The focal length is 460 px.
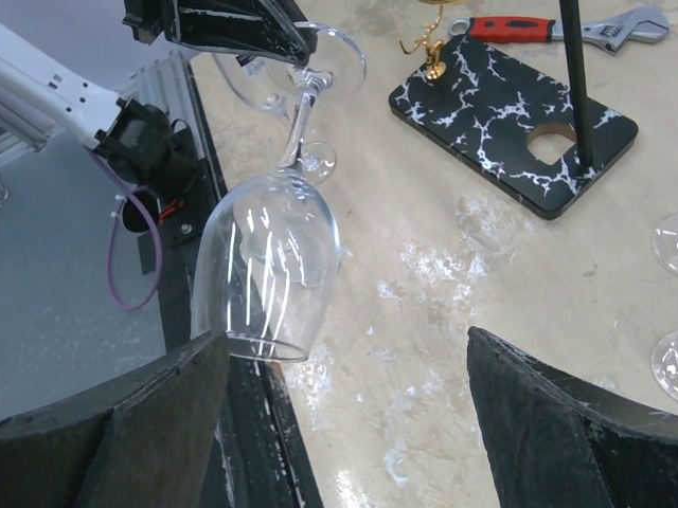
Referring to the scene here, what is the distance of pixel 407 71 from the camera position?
626 mm

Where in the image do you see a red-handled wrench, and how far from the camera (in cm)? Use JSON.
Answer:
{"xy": [551, 26], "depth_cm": 56.3}

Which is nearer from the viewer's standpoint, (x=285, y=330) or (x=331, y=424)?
(x=285, y=330)

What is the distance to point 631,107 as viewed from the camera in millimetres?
499

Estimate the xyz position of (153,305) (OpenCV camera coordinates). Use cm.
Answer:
(-24.2, 6.7, 60.4)

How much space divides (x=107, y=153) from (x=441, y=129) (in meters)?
0.40

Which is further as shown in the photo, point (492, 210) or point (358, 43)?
point (358, 43)

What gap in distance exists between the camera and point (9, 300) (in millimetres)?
698

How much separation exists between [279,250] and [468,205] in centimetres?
32.9

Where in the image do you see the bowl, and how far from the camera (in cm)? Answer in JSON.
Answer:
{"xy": [265, 265], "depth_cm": 23.9}

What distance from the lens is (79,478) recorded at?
6.7cm

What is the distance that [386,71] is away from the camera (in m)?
0.64

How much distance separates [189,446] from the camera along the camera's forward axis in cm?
11.0

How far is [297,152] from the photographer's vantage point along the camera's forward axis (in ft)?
0.94

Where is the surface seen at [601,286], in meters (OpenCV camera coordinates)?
(0.254, 0.031, 0.436)

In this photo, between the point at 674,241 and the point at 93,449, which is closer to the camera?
the point at 93,449

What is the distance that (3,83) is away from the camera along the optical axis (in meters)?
0.49

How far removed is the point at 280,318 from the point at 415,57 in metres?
0.52

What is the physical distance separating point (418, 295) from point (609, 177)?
0.777ft
